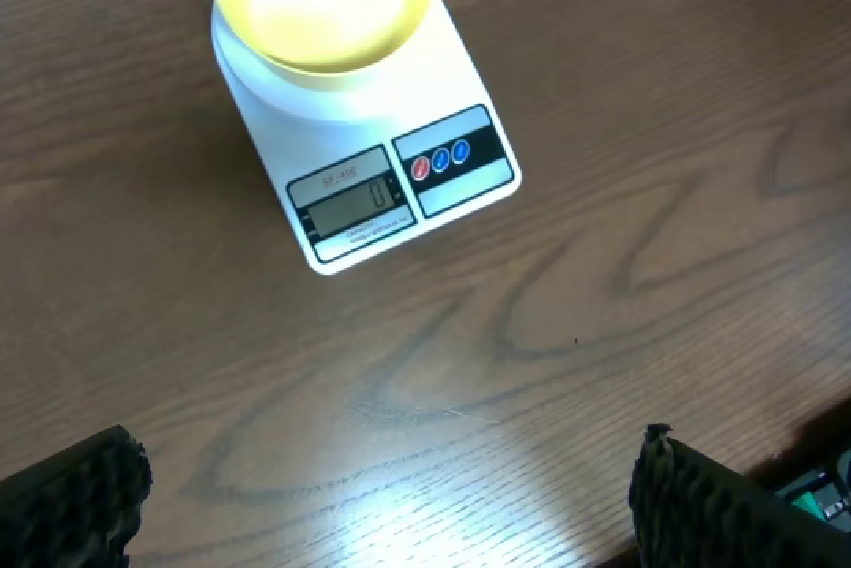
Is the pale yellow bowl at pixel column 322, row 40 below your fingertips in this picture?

no

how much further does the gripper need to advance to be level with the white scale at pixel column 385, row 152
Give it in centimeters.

25.9 centimeters

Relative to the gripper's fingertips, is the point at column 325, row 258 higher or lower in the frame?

higher

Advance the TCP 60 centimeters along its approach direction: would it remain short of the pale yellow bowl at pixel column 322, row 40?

no

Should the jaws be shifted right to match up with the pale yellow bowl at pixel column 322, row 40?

no

